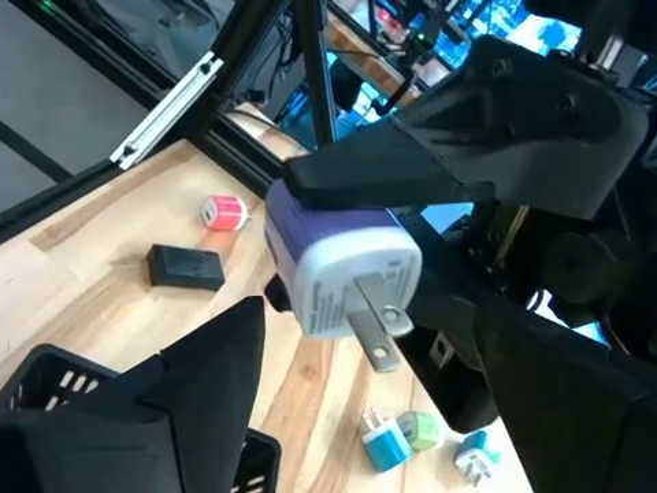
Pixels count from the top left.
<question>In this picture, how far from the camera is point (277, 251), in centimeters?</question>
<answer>11.0 cm</answer>
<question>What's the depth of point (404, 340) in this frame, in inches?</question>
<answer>8.2 in</answer>
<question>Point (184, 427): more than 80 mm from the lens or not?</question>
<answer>nope</answer>
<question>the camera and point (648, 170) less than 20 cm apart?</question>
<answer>yep</answer>
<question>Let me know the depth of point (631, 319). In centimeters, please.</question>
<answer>13.2 cm</answer>
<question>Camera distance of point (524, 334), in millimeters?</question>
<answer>83 mm</answer>
